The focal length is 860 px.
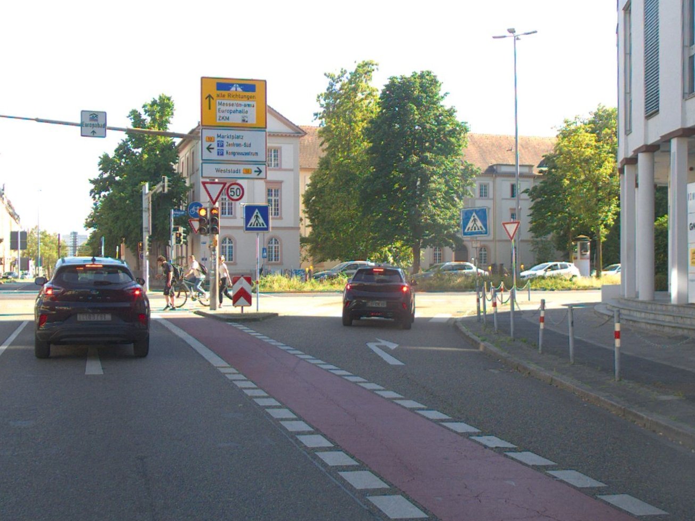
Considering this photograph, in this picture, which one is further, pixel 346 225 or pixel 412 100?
pixel 346 225

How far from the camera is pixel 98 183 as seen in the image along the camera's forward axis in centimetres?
7426

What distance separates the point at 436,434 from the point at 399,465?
4.54 feet

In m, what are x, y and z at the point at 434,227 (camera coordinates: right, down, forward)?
(7.00, -2.49, 69.86)

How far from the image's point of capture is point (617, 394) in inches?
408

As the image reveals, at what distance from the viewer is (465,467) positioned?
6.72 meters

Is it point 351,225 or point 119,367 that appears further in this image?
point 351,225

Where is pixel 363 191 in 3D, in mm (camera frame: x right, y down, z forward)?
(1311, -5382, 70527)

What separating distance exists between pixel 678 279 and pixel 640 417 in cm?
1064

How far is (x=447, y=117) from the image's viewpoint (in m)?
70.0

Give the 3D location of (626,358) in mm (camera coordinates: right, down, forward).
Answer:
(4503, 1497, 13993)

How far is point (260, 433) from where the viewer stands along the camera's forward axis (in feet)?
25.6

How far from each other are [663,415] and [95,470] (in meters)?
5.74

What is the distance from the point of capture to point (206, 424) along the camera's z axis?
8.21 meters

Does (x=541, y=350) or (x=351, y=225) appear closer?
(x=541, y=350)

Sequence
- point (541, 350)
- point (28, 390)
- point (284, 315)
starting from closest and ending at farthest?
point (28, 390) → point (541, 350) → point (284, 315)

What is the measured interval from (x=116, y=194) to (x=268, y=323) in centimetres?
5239

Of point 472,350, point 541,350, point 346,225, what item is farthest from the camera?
point 346,225

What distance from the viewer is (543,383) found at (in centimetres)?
1208

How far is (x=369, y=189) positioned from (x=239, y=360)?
55.2 meters

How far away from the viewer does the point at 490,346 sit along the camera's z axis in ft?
54.4

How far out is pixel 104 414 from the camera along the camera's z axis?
8628 millimetres

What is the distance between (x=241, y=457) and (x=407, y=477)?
1372 millimetres
